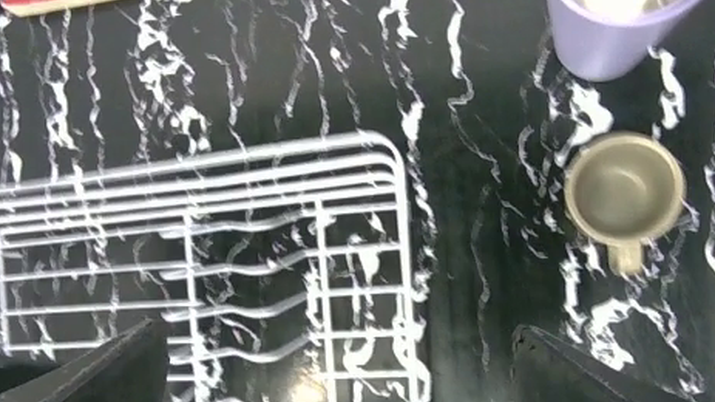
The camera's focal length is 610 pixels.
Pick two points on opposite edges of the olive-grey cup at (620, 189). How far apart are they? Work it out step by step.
Actual size ≈ 7.0 cm
Endpoints: (580, 149), (664, 234)
Size in pixels = √((664 - 580)² + (234 - 149)²) = 120 px
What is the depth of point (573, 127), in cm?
42.5
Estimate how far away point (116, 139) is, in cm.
52.8
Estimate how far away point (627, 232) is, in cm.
38.6
